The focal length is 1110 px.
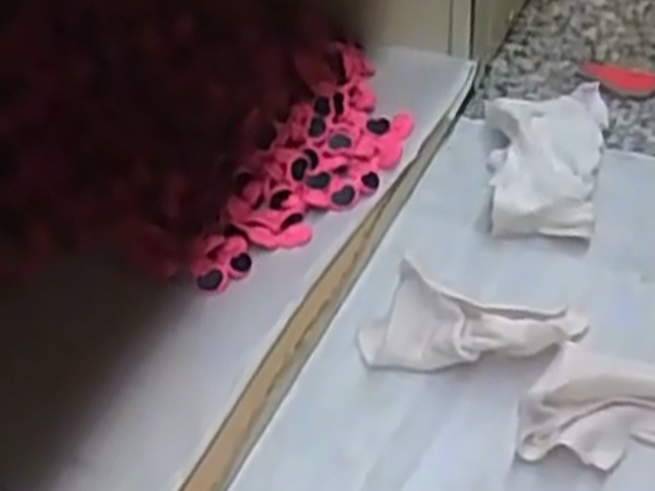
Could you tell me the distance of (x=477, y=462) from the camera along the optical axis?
36.2 cm

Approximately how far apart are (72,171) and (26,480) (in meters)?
0.14

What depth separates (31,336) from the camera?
0.40 meters

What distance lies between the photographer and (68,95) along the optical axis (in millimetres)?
452

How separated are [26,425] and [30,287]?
0.06 meters

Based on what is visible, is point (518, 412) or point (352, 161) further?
point (352, 161)

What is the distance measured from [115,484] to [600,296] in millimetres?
192

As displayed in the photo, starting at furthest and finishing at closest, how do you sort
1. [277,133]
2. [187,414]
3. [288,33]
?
[288,33] > [277,133] > [187,414]

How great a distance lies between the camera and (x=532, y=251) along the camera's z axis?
44.0 centimetres

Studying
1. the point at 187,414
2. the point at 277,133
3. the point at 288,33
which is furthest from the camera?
the point at 288,33

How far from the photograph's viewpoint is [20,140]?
0.45 m

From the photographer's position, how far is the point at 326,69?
0.48 meters

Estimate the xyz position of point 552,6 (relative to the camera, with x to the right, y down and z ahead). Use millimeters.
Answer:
(120, -127, 589)

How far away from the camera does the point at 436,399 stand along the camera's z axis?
38.3cm

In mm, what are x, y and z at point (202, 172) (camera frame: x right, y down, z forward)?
(-49, -28, 434)

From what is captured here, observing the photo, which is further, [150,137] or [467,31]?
[467,31]

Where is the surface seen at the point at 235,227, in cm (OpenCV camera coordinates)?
(-3.5, -0.7, 42.2)

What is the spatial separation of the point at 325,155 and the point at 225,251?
0.212ft

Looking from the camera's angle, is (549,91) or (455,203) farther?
(549,91)

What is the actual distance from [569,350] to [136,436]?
152mm

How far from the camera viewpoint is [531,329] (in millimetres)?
373

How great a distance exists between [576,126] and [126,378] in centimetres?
22.0

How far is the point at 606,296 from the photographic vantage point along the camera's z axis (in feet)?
1.37
